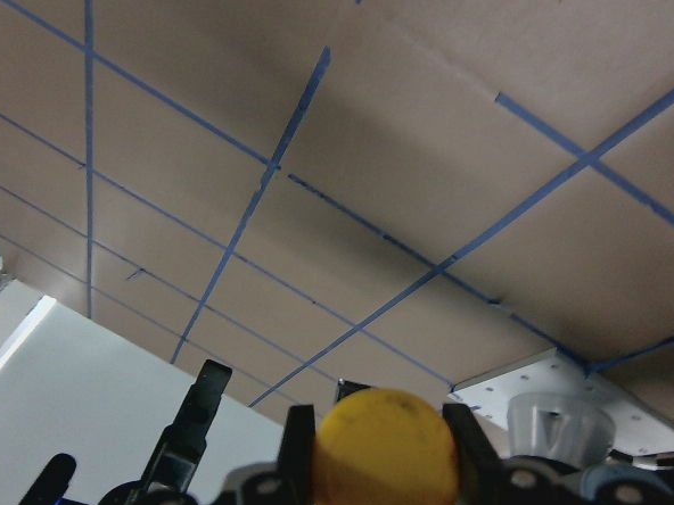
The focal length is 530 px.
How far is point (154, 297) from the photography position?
1.095m

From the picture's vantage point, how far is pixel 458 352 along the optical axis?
2.613 ft

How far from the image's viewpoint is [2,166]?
89.6 cm

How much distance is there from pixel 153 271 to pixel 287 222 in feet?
1.342

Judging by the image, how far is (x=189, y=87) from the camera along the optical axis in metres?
0.577

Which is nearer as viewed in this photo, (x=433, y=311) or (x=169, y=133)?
(x=169, y=133)

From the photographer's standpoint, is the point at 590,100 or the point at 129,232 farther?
the point at 129,232

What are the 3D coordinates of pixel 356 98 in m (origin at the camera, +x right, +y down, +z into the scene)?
(0.019, -0.147, 0.501)

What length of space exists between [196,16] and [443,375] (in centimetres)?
65.0

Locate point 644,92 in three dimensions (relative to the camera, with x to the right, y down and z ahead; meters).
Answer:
(0.231, -0.120, 0.394)

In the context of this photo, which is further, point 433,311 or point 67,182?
point 67,182

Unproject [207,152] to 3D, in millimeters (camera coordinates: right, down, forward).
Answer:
(-160, -123, 655)

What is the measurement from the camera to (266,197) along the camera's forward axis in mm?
680

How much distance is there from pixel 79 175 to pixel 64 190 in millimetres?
78

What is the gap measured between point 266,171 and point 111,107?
213 mm

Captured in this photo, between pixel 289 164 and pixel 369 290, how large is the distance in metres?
0.239

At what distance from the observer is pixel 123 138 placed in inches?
27.51

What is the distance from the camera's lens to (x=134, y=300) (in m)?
1.150

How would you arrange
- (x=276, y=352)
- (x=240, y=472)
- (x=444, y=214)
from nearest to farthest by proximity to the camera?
(x=240, y=472) → (x=444, y=214) → (x=276, y=352)

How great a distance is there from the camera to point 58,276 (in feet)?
4.000

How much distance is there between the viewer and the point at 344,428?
13.7 centimetres

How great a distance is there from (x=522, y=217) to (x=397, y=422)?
1.461ft

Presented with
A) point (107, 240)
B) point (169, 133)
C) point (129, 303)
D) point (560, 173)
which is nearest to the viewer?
point (560, 173)
